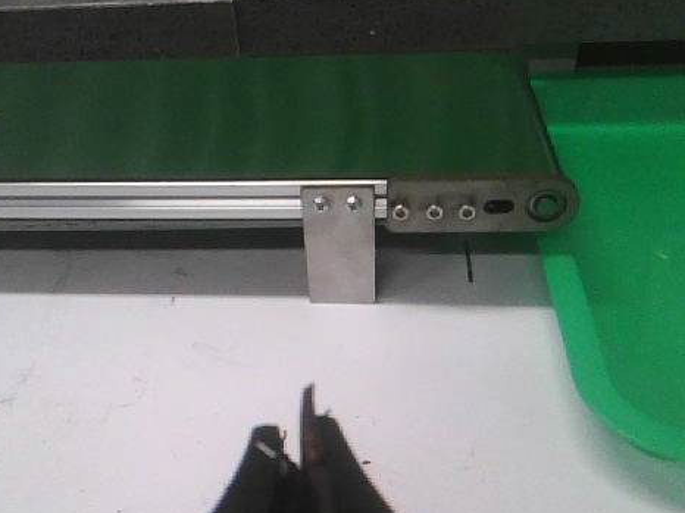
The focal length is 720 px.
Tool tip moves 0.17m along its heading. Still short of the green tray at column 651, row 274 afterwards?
yep
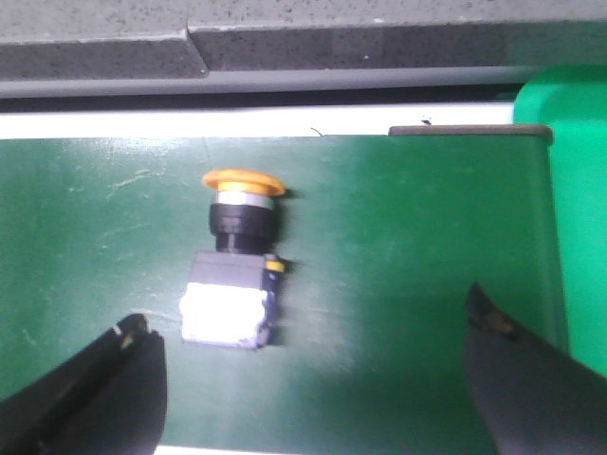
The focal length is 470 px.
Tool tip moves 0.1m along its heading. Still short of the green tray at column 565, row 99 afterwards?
yep
